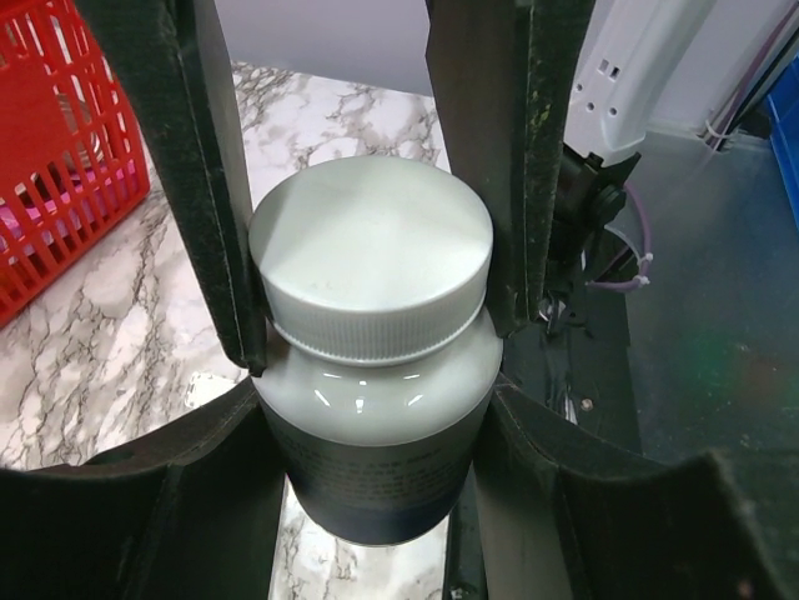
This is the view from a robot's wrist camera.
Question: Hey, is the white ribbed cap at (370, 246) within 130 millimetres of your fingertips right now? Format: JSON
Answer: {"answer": true}

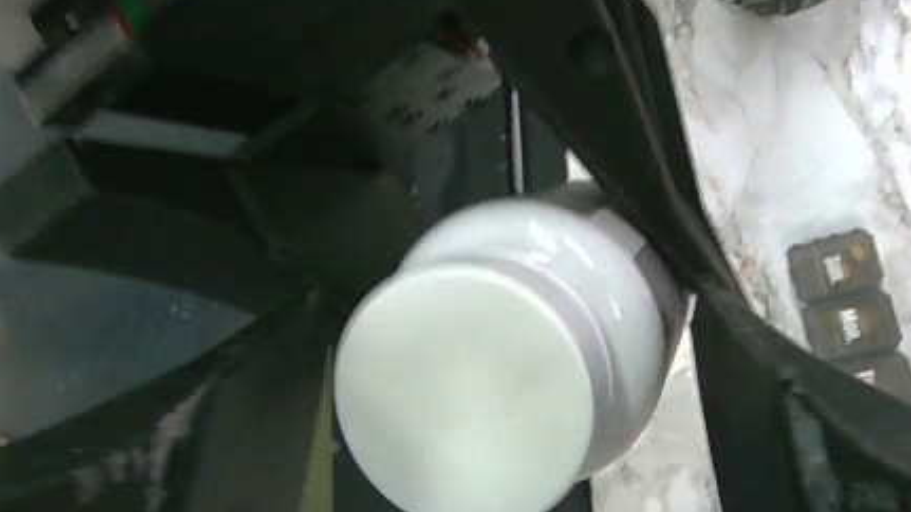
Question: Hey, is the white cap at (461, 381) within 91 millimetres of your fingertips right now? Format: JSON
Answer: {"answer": true}

